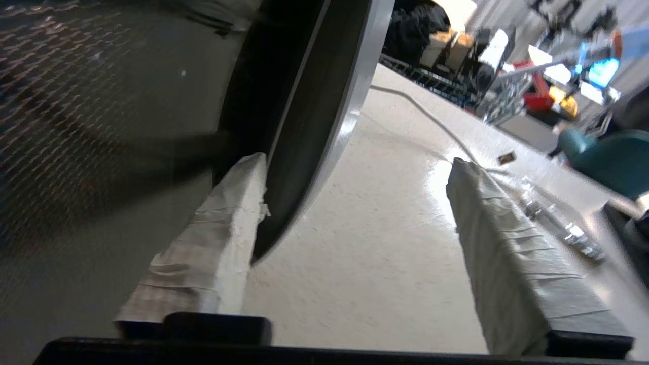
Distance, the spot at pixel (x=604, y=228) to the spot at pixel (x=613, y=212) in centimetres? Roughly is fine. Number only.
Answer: 6
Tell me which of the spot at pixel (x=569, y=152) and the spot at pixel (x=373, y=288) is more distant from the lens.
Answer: spot at pixel (x=569, y=152)
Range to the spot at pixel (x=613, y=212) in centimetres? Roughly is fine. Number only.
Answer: 63
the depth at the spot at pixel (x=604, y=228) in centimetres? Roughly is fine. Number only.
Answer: 60
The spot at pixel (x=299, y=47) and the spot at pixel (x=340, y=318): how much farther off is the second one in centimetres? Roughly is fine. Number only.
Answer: 15
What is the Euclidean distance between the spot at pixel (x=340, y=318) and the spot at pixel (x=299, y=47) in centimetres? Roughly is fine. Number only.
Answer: 23
